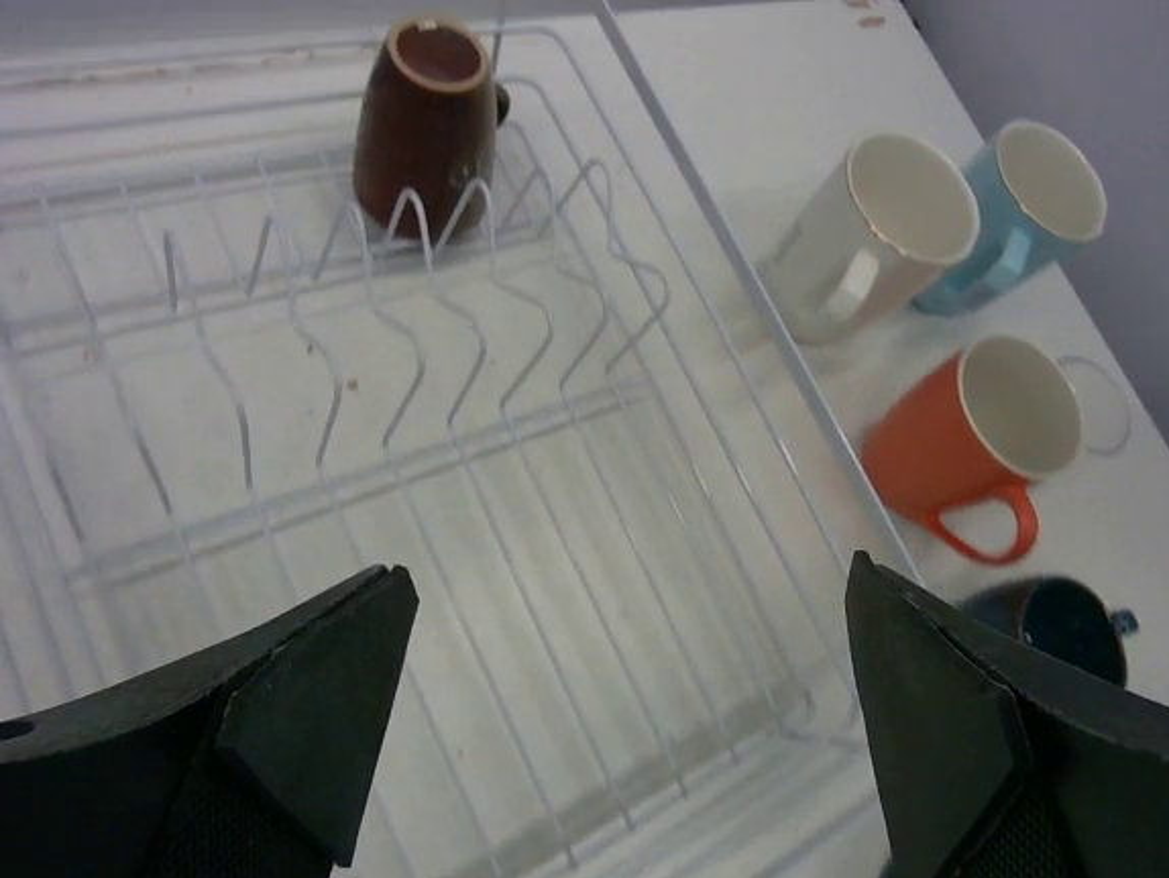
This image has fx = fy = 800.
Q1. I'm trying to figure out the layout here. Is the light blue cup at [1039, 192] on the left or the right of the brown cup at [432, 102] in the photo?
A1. right

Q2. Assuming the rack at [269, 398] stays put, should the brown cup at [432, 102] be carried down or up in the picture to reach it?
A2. down

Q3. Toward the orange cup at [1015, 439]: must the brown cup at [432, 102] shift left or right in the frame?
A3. right

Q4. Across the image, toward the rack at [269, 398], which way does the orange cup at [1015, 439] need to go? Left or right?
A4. left

